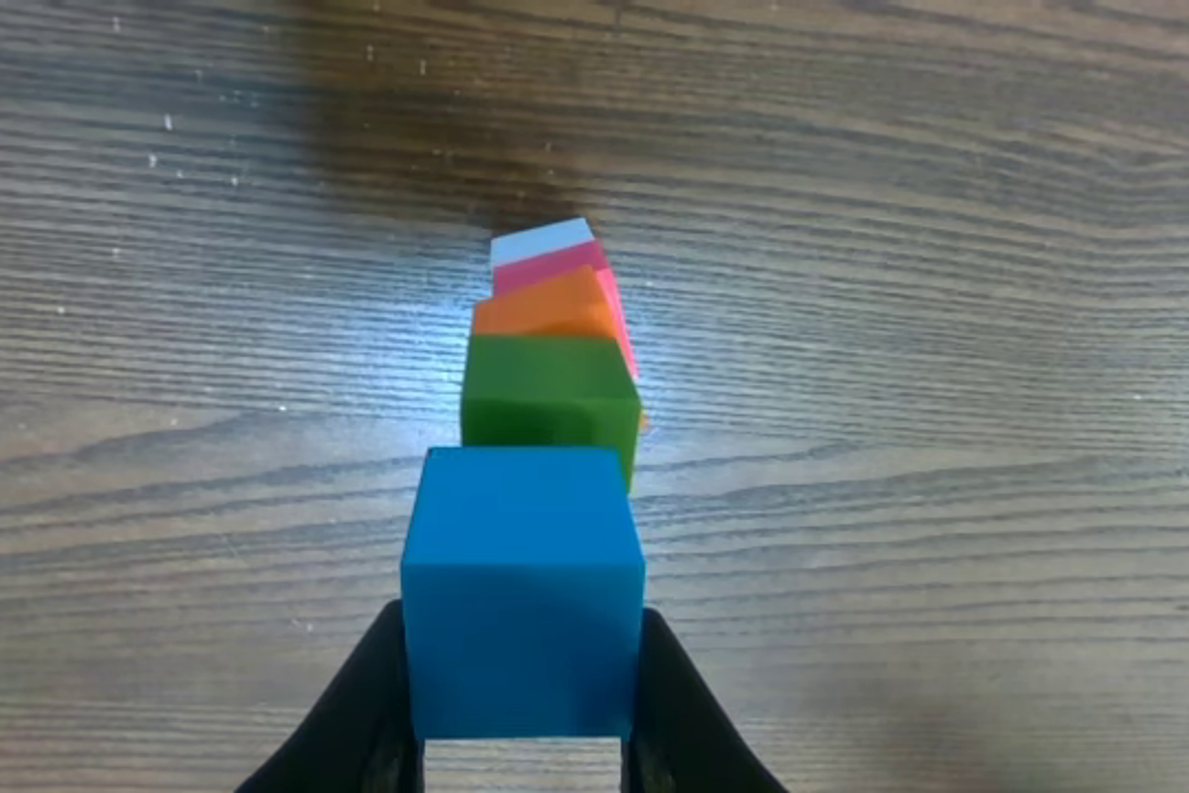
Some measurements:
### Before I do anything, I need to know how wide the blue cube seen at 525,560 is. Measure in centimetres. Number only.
2.5

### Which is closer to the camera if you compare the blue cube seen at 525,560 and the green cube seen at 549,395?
blue cube

